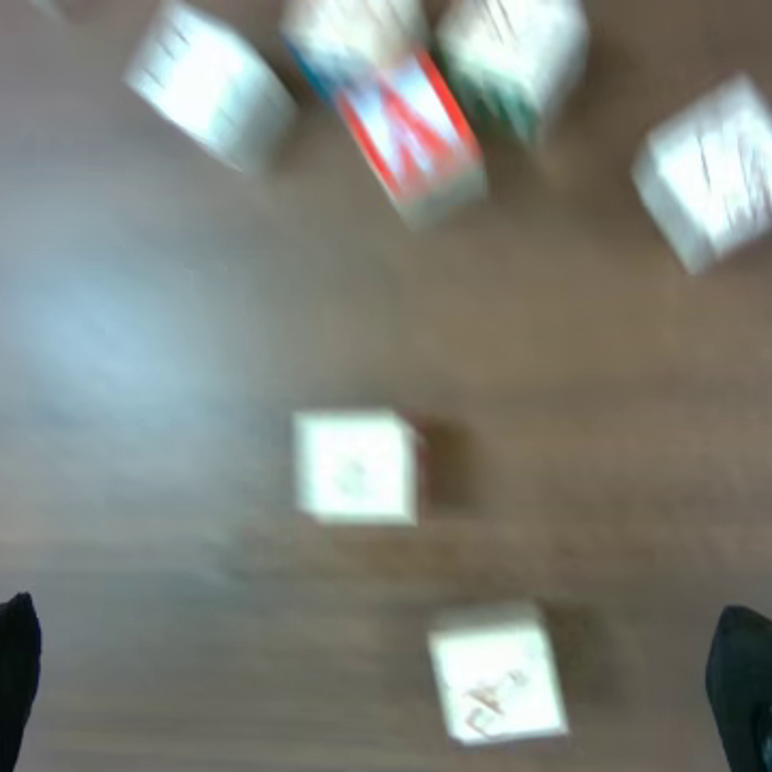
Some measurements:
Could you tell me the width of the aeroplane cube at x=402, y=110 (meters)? ~0.029 meters
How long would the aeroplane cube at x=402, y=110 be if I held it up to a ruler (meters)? ~0.047 meters
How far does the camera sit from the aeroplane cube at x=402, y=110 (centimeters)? ~19.9 centimeters
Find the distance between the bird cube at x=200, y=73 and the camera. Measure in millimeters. ~212 millimeters
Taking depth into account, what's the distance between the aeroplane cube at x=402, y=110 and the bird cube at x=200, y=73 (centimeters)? ~6.5 centimeters
